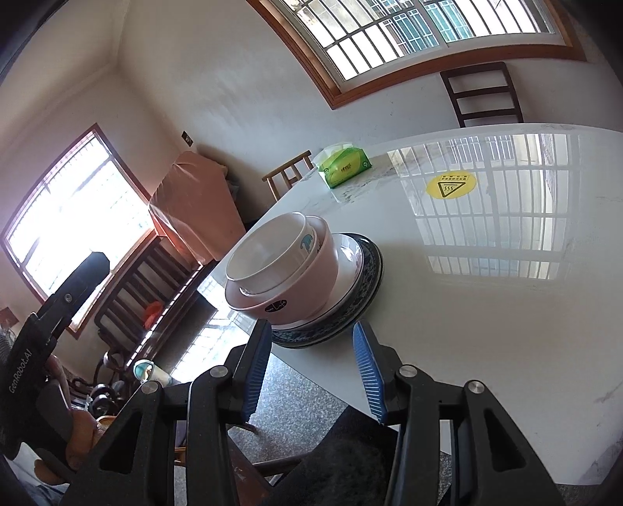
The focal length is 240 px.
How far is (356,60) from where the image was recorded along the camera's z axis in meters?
1.035

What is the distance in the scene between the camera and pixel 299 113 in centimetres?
135.9

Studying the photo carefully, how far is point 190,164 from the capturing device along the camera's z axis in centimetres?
212.0

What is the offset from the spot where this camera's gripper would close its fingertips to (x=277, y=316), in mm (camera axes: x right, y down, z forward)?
(-35, 17, 110)

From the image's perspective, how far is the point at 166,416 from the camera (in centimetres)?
6.0

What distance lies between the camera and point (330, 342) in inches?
10.71

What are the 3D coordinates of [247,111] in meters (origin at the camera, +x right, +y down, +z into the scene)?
(-0.487, -1.190, 1.540)

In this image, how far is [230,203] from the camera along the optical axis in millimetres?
2236

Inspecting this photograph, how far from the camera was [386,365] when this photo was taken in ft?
0.268

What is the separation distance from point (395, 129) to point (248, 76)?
42.66 inches

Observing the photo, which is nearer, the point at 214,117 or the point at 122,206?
the point at 214,117

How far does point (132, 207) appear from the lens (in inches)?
91.81

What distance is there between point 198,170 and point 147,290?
59.22 inches

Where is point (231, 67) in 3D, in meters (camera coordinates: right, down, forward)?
(-0.576, -1.444, 1.239)

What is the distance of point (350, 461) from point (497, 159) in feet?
1.862

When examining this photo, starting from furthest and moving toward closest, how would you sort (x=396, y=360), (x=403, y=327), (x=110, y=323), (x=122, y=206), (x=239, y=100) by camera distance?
(x=122, y=206), (x=110, y=323), (x=239, y=100), (x=403, y=327), (x=396, y=360)

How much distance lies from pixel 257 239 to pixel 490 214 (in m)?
0.321

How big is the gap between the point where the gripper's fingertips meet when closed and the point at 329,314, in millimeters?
128

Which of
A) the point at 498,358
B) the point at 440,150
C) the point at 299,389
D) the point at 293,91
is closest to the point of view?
the point at 498,358

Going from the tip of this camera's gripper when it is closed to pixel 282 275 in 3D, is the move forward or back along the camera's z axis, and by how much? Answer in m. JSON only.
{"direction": "forward", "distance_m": 0.104}

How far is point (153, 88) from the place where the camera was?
1756 mm

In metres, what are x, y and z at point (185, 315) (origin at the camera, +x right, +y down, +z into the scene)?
(-1.279, 0.523, 2.187)

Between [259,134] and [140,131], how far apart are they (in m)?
1.857

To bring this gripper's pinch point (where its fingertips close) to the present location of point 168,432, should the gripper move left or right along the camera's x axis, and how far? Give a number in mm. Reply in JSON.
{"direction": "left", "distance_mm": 49}

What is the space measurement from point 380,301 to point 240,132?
2.024 metres

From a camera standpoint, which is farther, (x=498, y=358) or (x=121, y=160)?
(x=121, y=160)

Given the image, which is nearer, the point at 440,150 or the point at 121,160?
the point at 440,150
